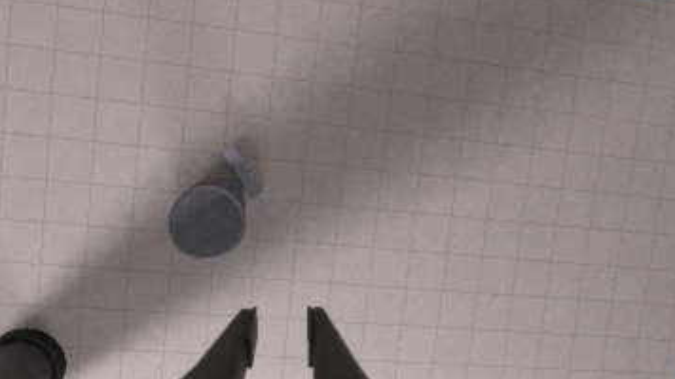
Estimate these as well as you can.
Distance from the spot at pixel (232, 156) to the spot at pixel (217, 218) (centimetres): 9.2 cm
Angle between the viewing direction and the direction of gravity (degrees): 13°
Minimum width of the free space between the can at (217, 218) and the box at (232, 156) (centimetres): 0.9 cm
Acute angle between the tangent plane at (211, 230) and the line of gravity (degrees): 90°
